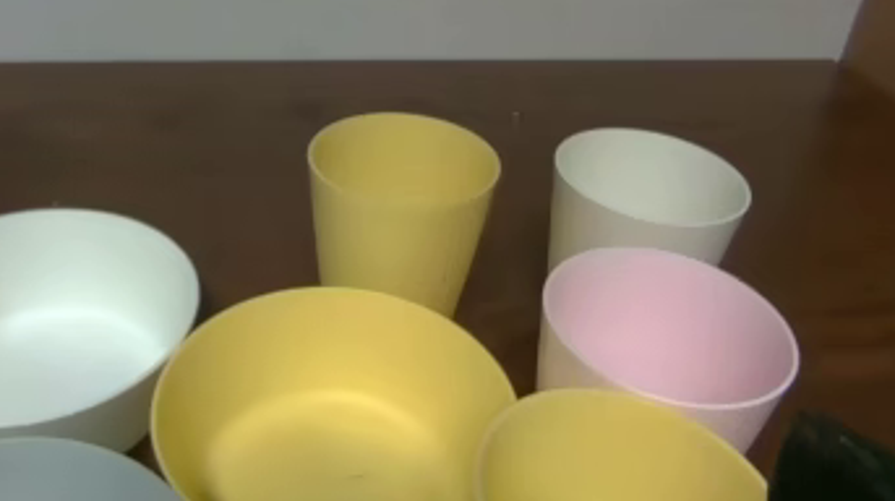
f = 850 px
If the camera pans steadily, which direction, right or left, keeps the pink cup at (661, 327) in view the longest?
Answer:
Right.
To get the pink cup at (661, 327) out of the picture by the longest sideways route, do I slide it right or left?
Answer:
Left.
